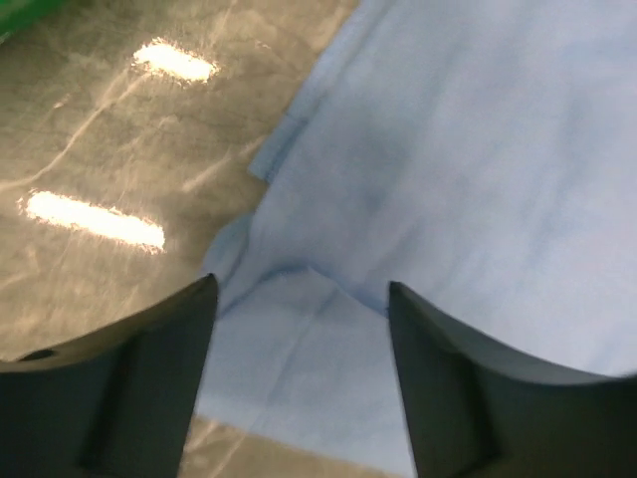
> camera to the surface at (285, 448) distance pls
22.8 centimetres.
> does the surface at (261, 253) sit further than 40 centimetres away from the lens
No
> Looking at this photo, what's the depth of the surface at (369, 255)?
That's 19.7 centimetres.
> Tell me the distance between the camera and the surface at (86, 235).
Looks like 16.6 centimetres.
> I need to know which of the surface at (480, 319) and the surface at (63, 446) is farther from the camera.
The surface at (480, 319) is deeper.
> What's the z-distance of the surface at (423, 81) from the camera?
About 17.4 centimetres from the camera.
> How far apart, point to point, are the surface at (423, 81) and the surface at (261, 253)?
Estimated: 10.8 centimetres.
